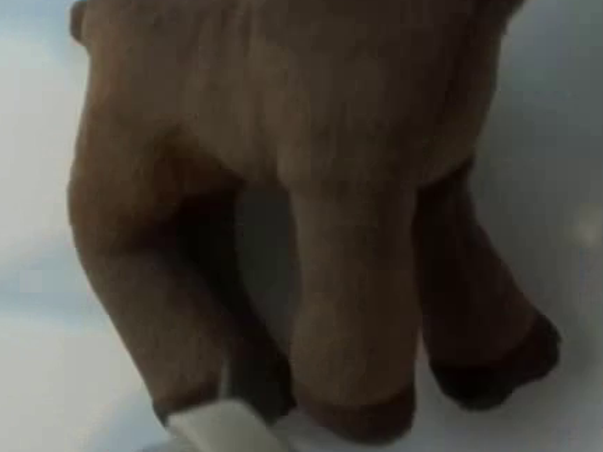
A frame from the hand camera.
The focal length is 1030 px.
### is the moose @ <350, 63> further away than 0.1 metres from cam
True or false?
true

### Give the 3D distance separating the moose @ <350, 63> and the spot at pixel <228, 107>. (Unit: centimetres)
2.8 centimetres

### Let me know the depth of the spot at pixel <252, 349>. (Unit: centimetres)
23.4 centimetres

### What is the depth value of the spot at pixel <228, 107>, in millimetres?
191 millimetres

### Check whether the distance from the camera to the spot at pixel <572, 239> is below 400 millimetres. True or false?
true

